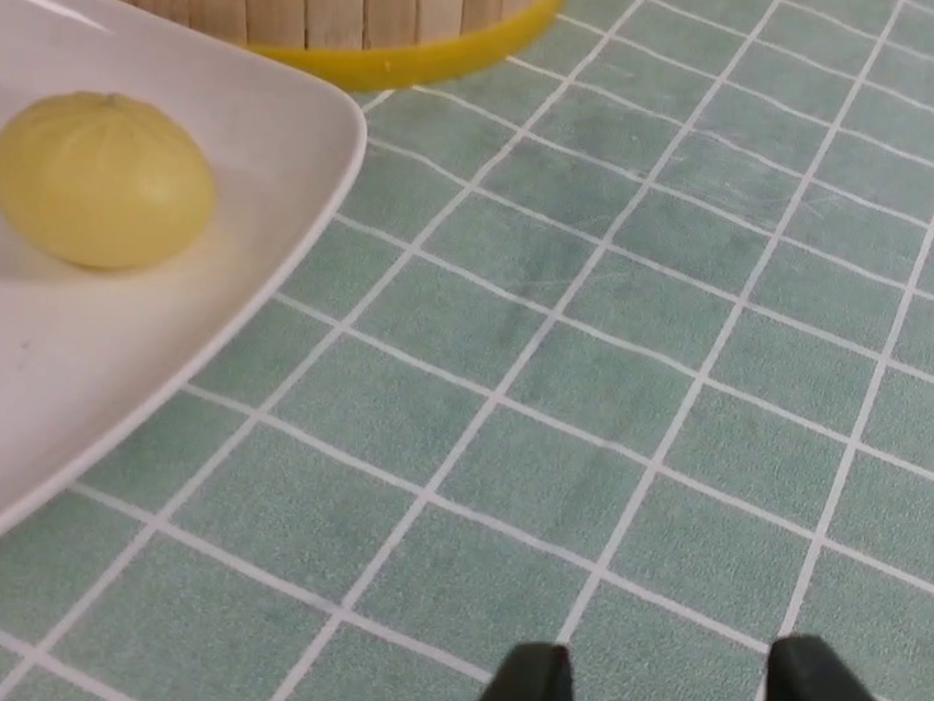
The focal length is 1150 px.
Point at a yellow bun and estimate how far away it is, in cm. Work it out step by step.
Pixel: (101, 172)
Edge pixels: (102, 93), (102, 268)
Span in the image = 268 - 93 = 175 px
True span ~ 4.5 cm
Depth = focal length * true span / span in the image = 1150 * 4.5 / 175 = 29.6 cm
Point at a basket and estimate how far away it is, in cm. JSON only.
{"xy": [372, 15], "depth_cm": 38.7}
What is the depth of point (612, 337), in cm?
34.6
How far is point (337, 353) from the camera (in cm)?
32.0
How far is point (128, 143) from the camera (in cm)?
29.6
